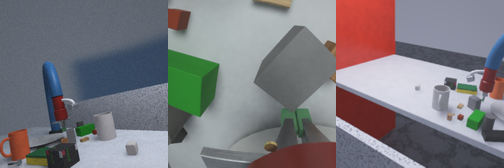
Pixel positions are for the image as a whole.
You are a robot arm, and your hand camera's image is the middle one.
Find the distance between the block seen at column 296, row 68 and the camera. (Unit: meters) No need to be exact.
0.08

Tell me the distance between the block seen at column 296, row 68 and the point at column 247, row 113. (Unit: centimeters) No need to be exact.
10

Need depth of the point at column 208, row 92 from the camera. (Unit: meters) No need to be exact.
0.14

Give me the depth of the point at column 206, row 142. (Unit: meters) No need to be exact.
0.21

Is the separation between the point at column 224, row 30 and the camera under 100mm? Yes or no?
no

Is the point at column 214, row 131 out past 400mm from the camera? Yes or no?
no

